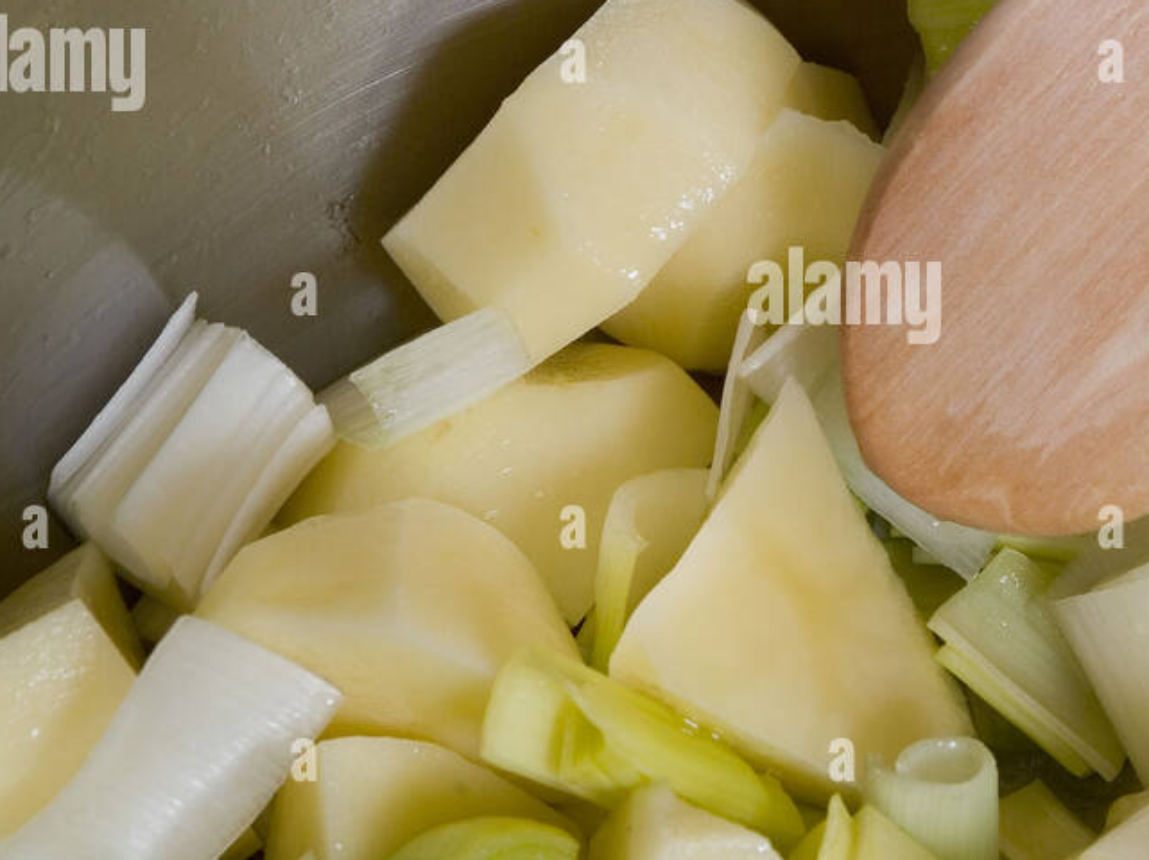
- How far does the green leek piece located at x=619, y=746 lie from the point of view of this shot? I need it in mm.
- From the lens, the green leek piece located at x=619, y=746 is about 381 millimeters away.
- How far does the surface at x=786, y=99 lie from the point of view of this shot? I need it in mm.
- From the lens, the surface at x=786, y=99 is about 422 millimeters away.
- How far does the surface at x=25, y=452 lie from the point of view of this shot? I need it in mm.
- From the lens, the surface at x=25, y=452 is about 407 millimeters away.
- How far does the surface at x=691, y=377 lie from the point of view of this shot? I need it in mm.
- From the lens, the surface at x=691, y=377 is about 437 millimeters away.
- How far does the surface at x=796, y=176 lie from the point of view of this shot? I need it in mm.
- From the lens, the surface at x=796, y=176 is about 419 millimeters away.
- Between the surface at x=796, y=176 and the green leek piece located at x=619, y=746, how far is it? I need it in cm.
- Measured point to point, the green leek piece located at x=619, y=746 and the surface at x=796, y=176 are 8.5 centimeters apart.
